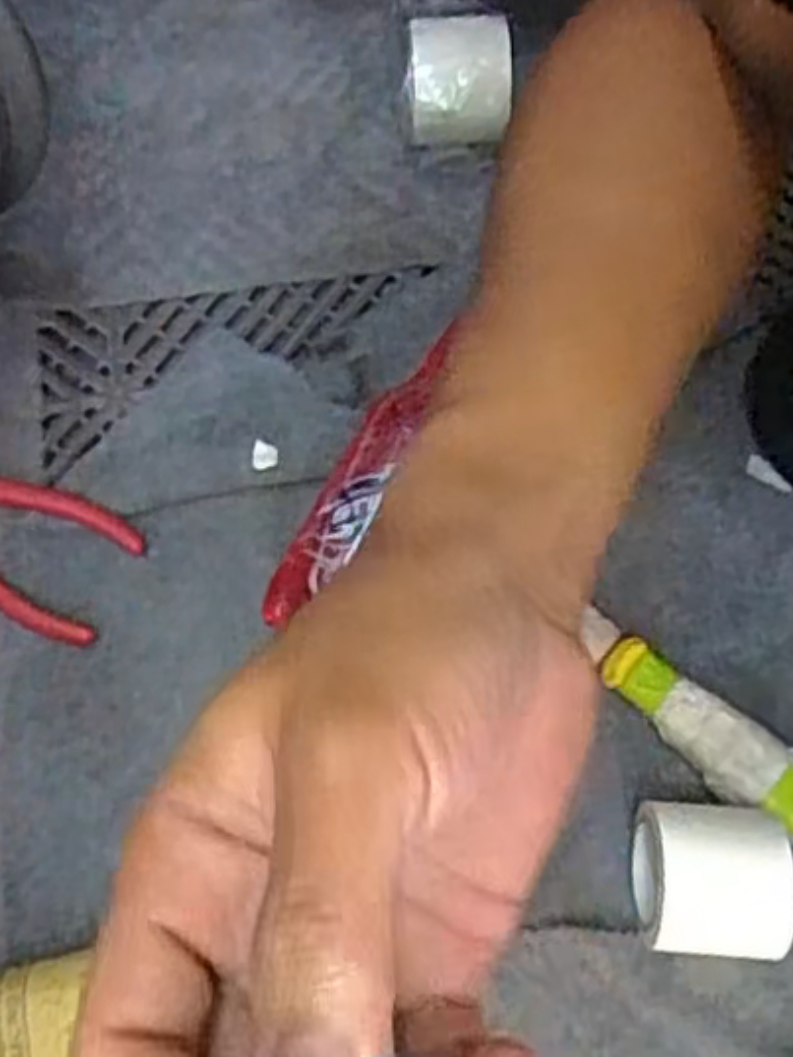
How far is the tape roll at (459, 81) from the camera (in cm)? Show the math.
Opposite edges: (459, 14), (459, 147)
Actual size: about 7.0 cm
Size in pixels = 147 - 14 = 133 px
Focal length: about 1170 px
Depth = focal length * actual size / size in pixels = 1170 * 7.0 / 133 = 61.6 cm
